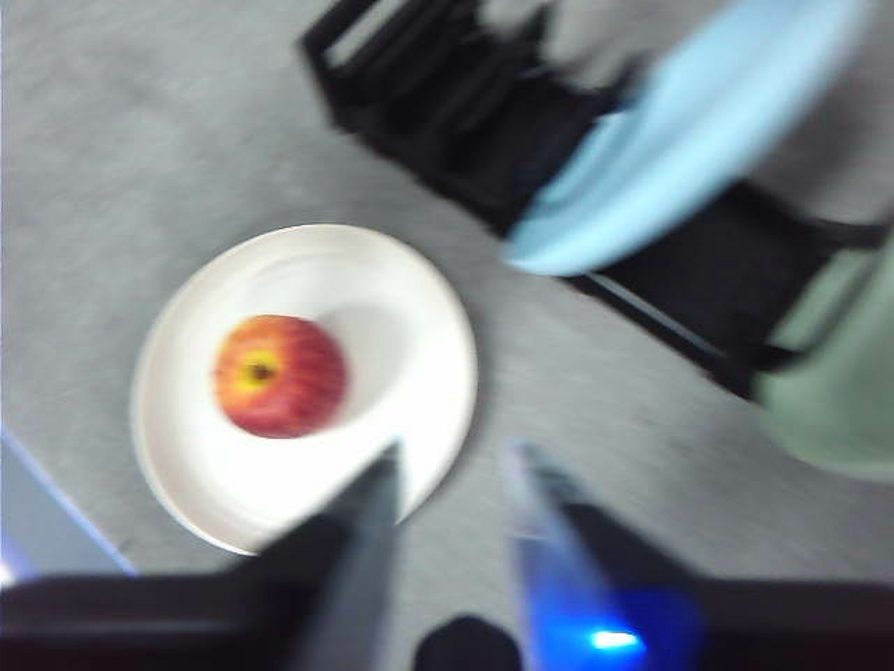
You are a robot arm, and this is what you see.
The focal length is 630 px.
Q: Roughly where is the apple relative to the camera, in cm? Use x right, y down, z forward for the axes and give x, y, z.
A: -9.2, 2.0, 32.9
